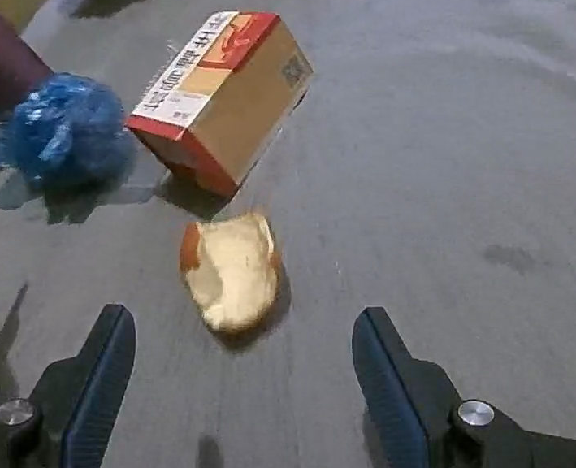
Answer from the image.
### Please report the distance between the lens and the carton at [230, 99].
~21.5 centimeters

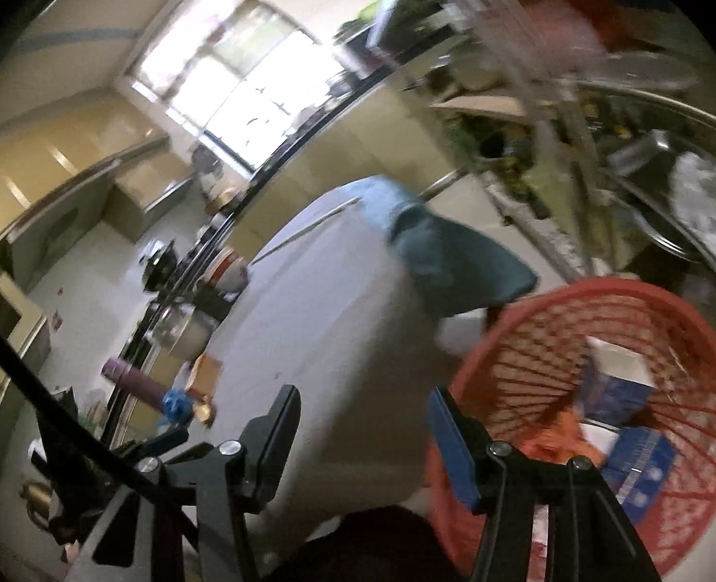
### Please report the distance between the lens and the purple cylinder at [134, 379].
~50.6 centimeters

